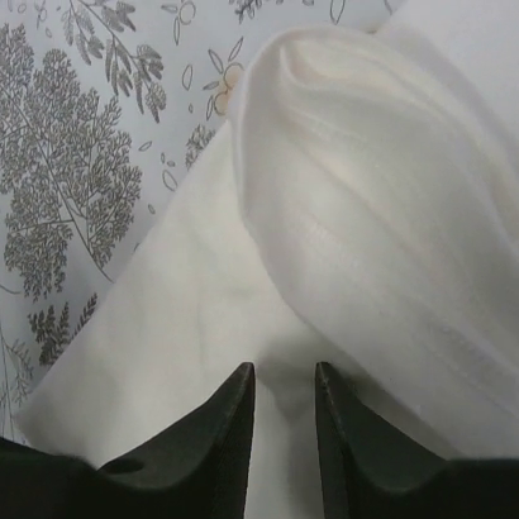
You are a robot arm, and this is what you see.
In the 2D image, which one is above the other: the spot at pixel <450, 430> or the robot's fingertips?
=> The robot's fingertips.
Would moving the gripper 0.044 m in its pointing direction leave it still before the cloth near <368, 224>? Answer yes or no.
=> No.
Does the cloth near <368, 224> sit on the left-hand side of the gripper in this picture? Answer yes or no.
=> No.
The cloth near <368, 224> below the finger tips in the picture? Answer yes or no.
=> No.
